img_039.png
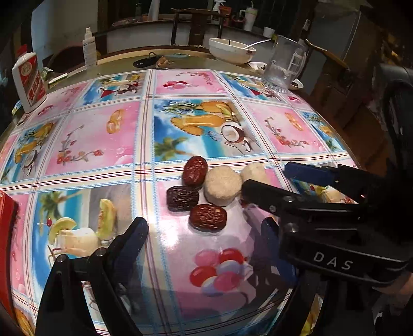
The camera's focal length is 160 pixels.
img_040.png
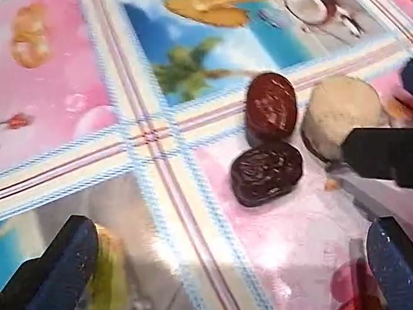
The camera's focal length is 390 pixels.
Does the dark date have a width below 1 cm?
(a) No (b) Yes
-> (a)
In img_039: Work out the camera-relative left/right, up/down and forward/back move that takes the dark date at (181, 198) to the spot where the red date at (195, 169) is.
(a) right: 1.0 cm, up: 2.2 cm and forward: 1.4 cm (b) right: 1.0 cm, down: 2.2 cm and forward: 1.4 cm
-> (a)
